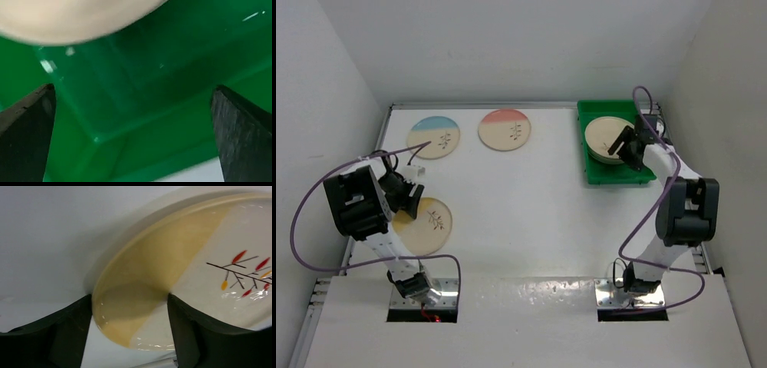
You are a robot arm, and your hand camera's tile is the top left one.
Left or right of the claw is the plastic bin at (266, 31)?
right
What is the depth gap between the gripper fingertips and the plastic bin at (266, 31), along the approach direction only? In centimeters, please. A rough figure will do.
6
